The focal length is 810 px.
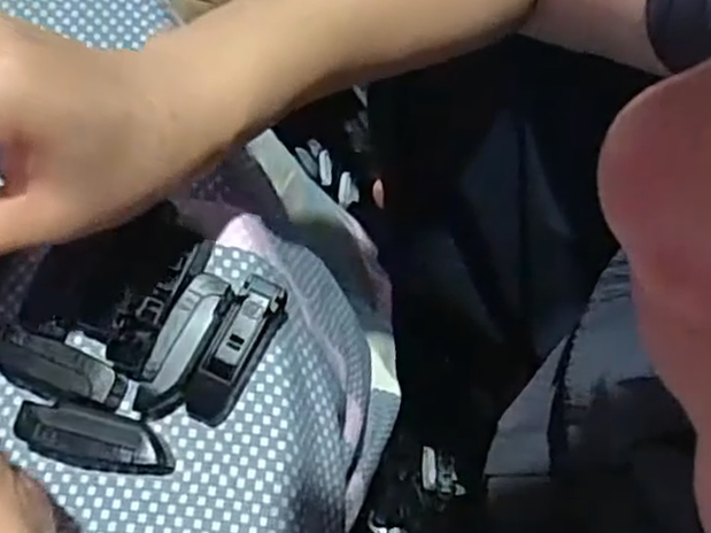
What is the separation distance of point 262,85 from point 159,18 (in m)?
0.102

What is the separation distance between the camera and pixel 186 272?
0.307 metres

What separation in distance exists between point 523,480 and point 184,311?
23.6 cm

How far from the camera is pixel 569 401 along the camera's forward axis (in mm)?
397

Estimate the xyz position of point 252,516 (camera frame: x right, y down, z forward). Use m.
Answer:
(-0.037, 0.090, 0.294)

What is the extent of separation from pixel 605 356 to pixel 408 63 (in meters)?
0.165

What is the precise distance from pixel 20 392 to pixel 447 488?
715 millimetres

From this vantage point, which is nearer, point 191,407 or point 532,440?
point 191,407

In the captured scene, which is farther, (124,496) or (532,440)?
(532,440)

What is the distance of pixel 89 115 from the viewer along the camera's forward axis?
9.40 inches

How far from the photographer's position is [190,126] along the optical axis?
26.6 centimetres

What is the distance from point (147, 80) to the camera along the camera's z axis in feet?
0.855

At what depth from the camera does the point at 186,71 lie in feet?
0.894

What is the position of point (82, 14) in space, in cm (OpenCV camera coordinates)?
(-12.0, -11.1, 36.3)

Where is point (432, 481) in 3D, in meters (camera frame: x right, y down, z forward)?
(0.091, 0.255, 0.954)

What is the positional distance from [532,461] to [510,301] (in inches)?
4.21

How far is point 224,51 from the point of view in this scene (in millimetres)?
285

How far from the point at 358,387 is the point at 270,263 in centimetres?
15.8

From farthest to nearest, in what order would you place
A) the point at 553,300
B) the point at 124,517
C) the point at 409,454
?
the point at 409,454 → the point at 553,300 → the point at 124,517

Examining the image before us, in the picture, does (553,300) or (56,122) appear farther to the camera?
(553,300)

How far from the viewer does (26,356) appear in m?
0.300

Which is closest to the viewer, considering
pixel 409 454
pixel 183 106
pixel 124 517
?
pixel 183 106

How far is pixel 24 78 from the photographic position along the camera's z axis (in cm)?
22.7
